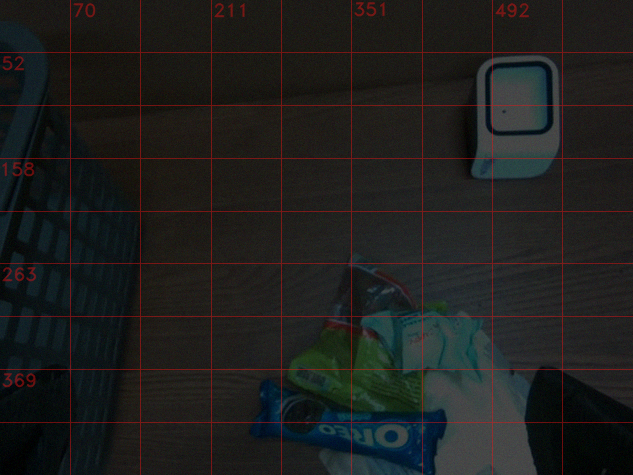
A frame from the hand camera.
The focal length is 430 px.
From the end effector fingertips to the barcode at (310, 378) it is 37.8 centimeters.
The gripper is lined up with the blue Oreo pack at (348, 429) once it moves 5.2 centimeters to the right and 26.8 centimeters down.
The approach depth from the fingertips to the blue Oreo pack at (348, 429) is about 21.3 centimeters.
